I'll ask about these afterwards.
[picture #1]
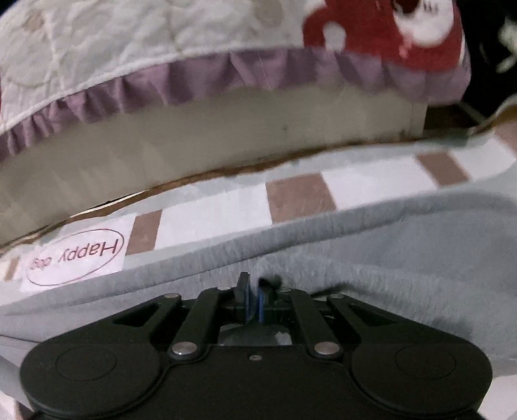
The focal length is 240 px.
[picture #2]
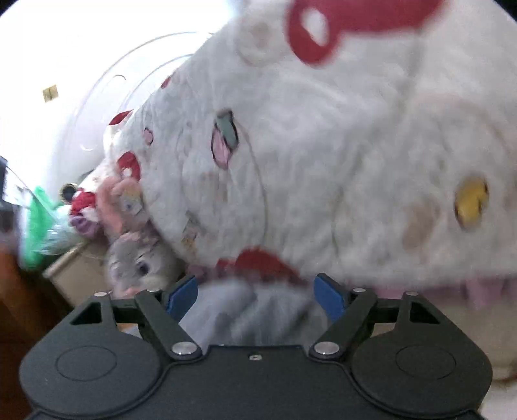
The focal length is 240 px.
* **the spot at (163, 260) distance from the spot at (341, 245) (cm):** 45.6
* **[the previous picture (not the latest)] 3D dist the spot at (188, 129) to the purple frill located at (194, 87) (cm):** 6.3
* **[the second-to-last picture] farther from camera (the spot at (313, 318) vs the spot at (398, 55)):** spot at (398, 55)
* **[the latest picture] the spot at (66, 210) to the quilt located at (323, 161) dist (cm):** 70.0
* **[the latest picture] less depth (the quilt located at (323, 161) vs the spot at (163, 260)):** quilt located at (323, 161)
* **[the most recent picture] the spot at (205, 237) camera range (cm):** 43.3
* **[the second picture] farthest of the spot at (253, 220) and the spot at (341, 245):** spot at (253, 220)
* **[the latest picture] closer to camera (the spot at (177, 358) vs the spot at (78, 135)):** spot at (177, 358)
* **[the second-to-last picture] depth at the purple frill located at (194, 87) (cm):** 20.5
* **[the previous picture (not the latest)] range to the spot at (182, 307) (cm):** 8.7
